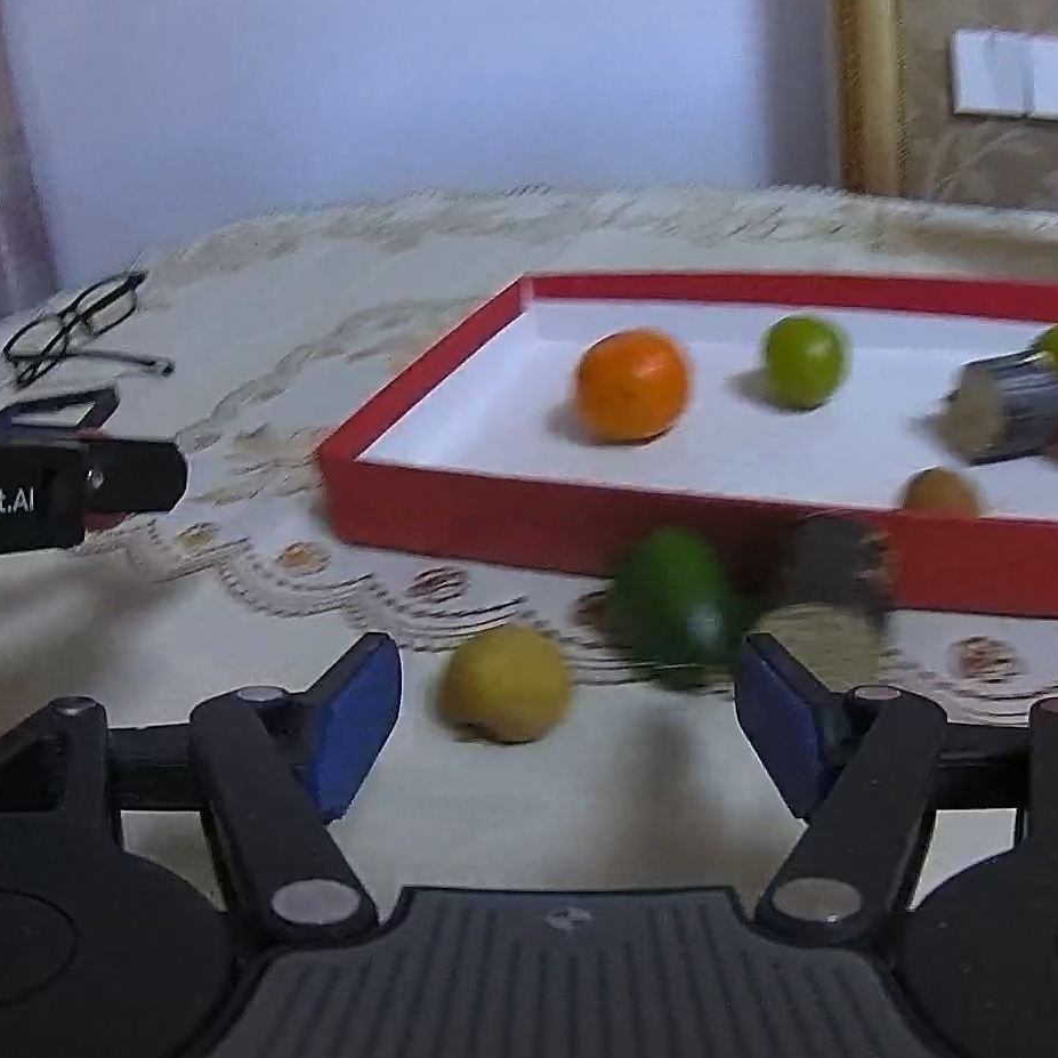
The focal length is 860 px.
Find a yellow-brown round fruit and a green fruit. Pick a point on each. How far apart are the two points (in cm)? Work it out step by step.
Yellow-brown round fruit: pixel (505, 683), depth ≈ 18.5 cm
Green fruit: pixel (802, 348), depth ≈ 31.1 cm
Offset across the image ≈ 13.6 cm
Depth offset = 31.1 − 18.5 = 12.6 cm
Distance = √(offset across the image² + depth offset²) = √(13.6² + 12.6²) = 18.5 cm
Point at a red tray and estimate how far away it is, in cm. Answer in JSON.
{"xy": [530, 492], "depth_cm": 23.7}
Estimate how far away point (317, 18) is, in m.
0.99
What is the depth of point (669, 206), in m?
0.67
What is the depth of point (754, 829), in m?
0.16
